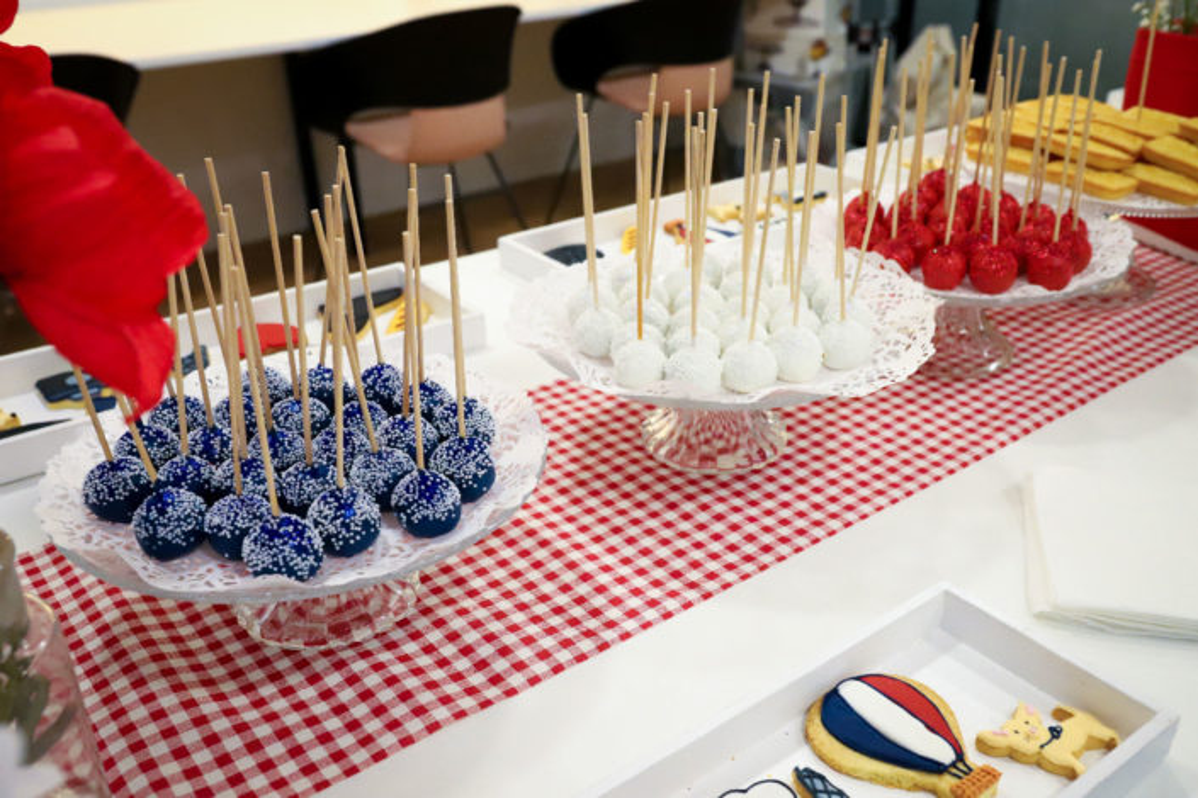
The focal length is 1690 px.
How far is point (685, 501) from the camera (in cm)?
103.2
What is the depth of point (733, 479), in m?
1.06
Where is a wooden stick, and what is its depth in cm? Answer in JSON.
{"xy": [456, 291], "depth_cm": 85.4}
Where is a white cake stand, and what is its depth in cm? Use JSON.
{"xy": [339, 581], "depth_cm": 83.1}
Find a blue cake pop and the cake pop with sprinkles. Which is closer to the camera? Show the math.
Blue cake pop: at (284, 549), depth ≈ 82.6 cm
Cake pop with sprinkles: at (463, 437), depth ≈ 91.2 cm
Comparison: 82.6 < 91.2
Closer to the camera: blue cake pop
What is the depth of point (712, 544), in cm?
99.0
